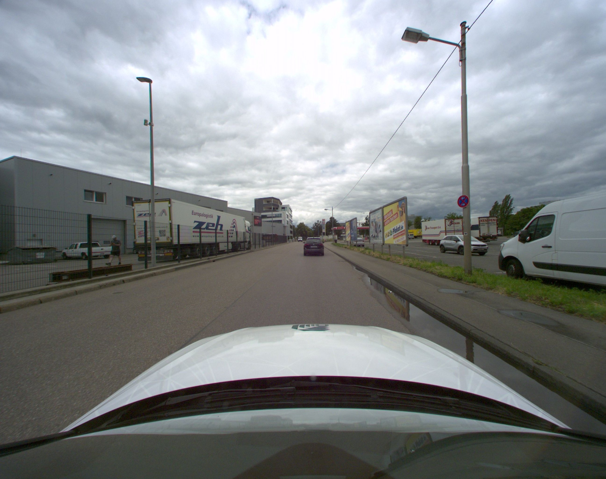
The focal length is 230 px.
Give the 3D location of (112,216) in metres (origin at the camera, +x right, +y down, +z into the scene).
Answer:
(-24.67, -2.73, 28.65)

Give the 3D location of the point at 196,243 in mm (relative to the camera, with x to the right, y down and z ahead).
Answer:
(-7021, 328, 14368)

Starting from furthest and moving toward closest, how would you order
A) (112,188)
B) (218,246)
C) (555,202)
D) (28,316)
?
(112,188), (218,246), (555,202), (28,316)

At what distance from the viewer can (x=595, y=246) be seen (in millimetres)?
5280

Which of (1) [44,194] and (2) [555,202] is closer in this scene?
(2) [555,202]

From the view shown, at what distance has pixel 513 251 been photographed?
7.46 meters

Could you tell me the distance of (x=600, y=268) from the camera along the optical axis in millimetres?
5165

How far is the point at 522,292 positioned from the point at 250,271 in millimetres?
9306

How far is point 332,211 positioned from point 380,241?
1297 inches

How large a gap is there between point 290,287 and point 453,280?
5089 mm

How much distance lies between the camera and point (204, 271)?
10907 mm

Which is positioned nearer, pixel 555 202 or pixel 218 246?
pixel 555 202

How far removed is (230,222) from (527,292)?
2258cm

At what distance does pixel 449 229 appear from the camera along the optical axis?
109 feet

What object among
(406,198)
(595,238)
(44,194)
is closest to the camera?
(595,238)

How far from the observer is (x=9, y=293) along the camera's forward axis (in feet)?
17.8

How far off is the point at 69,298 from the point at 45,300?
450 millimetres

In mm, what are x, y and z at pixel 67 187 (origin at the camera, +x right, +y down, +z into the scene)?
(-26251, -5422, 24818)

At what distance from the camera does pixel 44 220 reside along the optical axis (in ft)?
76.0

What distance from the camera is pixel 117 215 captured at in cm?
2920

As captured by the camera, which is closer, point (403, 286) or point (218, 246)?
point (403, 286)

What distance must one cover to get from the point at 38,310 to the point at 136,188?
3292cm

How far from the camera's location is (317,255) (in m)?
19.9
